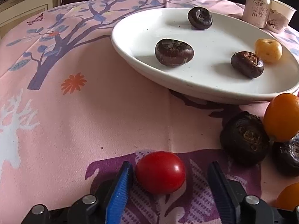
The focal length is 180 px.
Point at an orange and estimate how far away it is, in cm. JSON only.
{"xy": [284, 116], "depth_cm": 11.2}
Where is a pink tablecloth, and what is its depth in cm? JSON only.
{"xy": [55, 119], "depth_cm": 14.7}
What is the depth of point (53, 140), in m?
0.13
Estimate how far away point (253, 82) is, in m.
0.19
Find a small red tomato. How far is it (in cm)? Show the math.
Position in the image: (160, 172)
Edge pixels: (135, 175), (185, 171)
Size in the image = sqrt((185 - 135)**2 + (175 - 171)**2) = 50 px
Actual size ~ 3.1 cm
Distance from the camera = focal length * actual size / size in the image = 180 * 3.1 / 50 = 11.2 cm
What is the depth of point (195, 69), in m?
0.20
